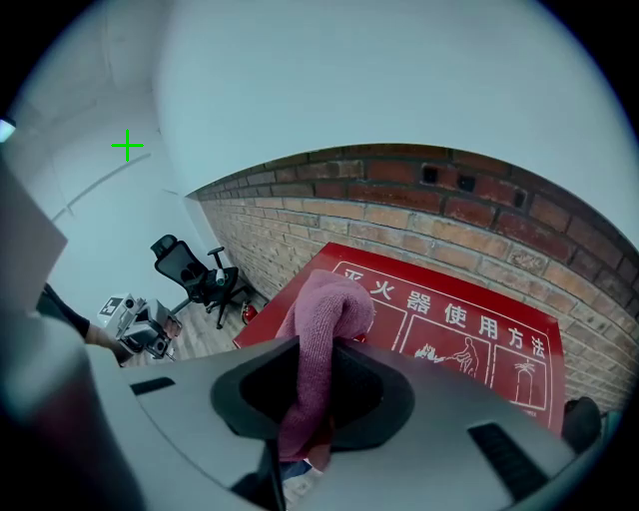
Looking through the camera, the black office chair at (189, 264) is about 1393 mm away.
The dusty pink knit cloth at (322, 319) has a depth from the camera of 91 mm.
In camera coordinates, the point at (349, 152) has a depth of 325 mm.
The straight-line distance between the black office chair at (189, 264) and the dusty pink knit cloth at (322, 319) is 1923 mm.
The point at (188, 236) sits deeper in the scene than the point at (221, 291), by 232 mm.
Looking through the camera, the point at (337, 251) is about 213 mm away.
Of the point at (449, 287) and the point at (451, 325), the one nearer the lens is the point at (451, 325).
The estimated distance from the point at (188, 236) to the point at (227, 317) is 1183 mm.
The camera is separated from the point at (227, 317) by 1637 mm.
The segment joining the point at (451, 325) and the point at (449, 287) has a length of 48 mm.
